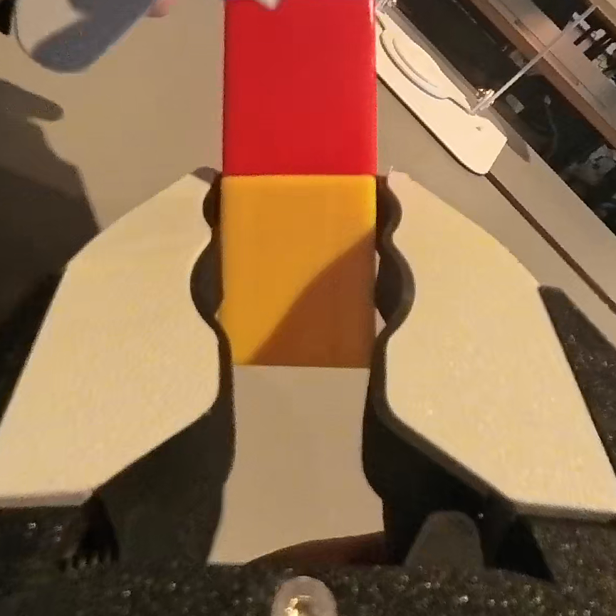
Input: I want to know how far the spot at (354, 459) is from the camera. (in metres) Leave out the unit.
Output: 0.230
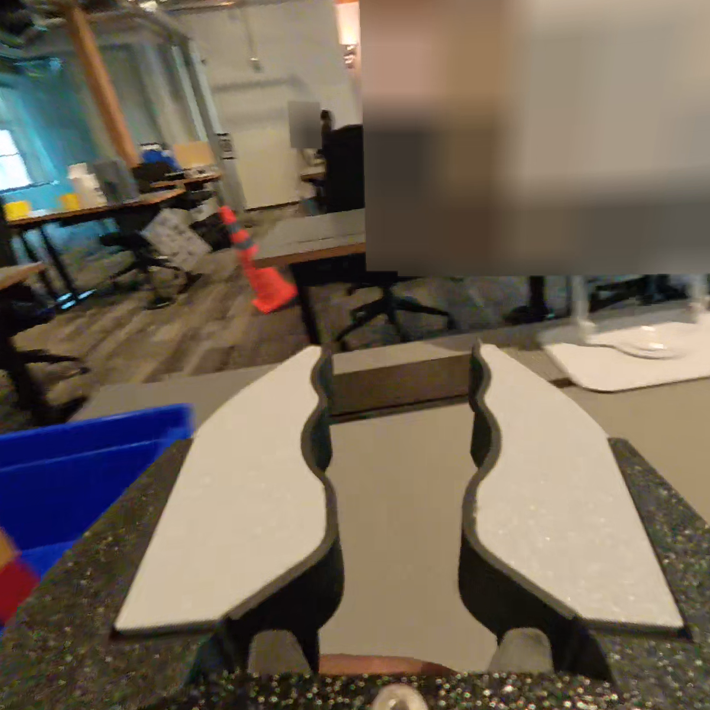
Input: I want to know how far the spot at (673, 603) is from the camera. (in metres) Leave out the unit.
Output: 0.058
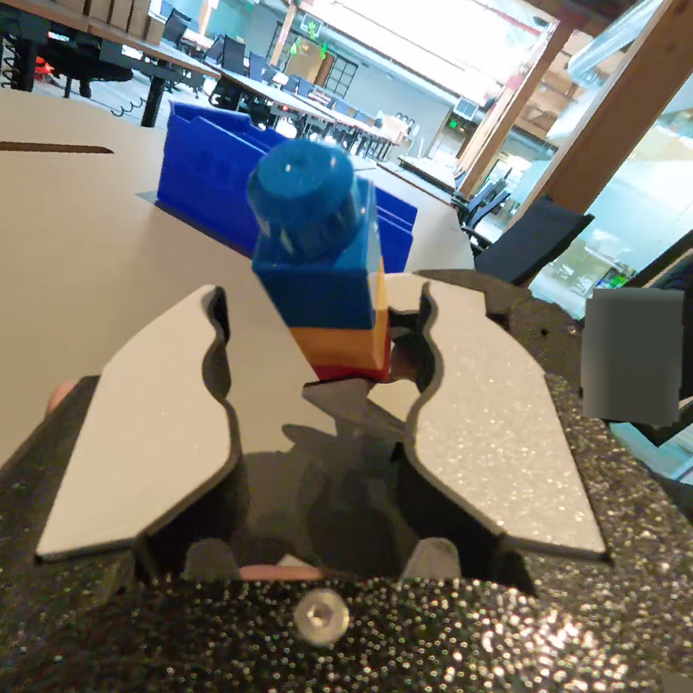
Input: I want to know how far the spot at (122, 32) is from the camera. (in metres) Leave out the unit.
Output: 2.066
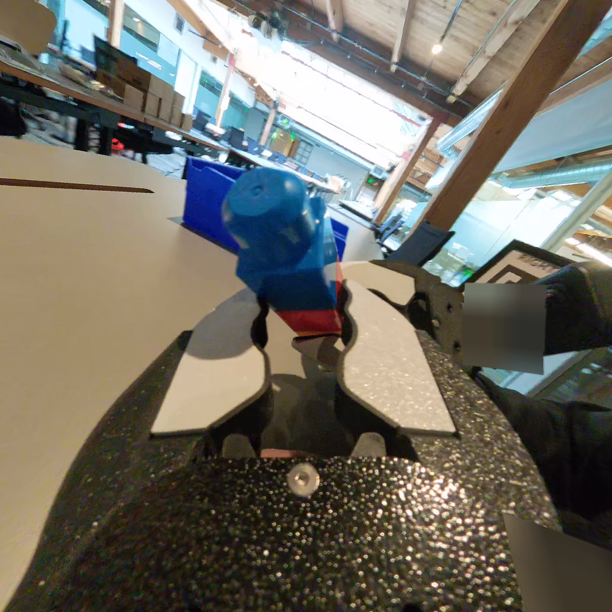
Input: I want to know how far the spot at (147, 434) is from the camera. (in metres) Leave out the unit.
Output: 0.061
